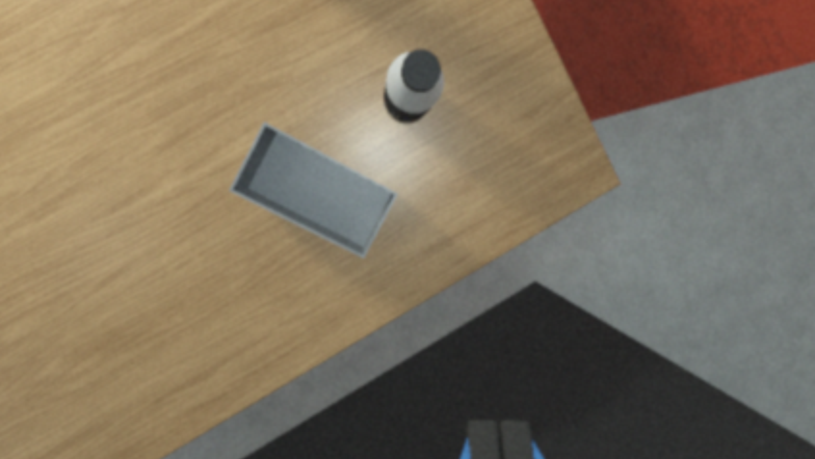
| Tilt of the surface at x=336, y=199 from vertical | 90° |
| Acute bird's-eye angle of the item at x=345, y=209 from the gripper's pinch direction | 28° |
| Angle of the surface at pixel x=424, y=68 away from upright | 90° |
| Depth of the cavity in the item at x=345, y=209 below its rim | 6.0cm |
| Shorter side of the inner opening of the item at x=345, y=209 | 6.4cm |
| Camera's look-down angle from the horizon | 83° |
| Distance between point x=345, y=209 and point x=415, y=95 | 16.9cm |
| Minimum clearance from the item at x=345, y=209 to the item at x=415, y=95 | 6.6cm |
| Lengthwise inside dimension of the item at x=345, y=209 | 13.0cm |
